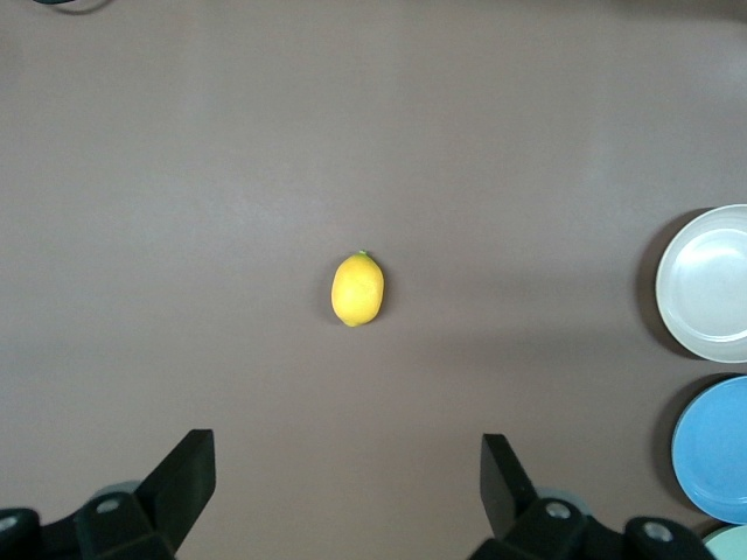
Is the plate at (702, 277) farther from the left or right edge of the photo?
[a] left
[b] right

[a] left

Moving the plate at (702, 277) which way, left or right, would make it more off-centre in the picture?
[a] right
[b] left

[a] right

